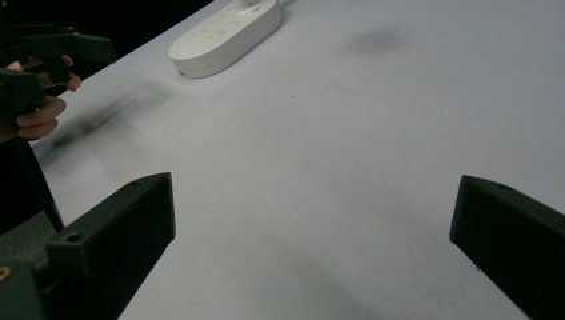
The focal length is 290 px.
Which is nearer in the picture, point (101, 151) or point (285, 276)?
point (285, 276)

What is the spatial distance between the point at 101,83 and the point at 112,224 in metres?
0.502

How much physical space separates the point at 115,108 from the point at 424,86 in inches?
15.00

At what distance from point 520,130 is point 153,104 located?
370mm

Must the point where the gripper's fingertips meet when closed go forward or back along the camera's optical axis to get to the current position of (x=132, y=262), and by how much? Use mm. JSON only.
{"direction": "back", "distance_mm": 41}

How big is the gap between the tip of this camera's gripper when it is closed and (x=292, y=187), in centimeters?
10.2

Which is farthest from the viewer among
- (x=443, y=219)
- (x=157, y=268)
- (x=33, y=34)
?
(x=33, y=34)

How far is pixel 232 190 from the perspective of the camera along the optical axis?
23.1cm

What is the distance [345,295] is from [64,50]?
0.360 meters

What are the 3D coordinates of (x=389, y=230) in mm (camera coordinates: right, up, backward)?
(63, -41, -170)

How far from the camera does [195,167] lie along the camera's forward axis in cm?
26.3

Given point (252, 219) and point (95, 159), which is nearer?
point (252, 219)

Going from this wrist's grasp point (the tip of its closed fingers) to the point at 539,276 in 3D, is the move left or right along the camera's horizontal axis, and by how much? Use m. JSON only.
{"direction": "right", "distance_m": 0.049}

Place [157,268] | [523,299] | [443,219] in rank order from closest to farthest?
[523,299], [443,219], [157,268]

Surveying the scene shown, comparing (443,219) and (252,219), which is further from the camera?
(252,219)

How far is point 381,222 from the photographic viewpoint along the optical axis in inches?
6.88

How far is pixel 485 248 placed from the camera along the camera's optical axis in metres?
0.079

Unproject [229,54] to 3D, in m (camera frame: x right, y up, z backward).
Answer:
(-0.066, 0.134, -0.367)

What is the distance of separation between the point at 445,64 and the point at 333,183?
5.94 inches

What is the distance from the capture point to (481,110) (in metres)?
0.205

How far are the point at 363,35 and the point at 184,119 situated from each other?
0.221m

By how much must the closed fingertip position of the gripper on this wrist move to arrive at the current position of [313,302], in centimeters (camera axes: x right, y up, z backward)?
(0.8, -7.1, -4.5)

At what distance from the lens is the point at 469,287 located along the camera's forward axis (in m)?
0.139

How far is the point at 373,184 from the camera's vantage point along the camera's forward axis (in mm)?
194

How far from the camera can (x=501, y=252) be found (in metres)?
0.075

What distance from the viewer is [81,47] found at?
0.310 meters

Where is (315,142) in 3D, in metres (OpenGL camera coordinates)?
(0.027, 0.014, -0.237)
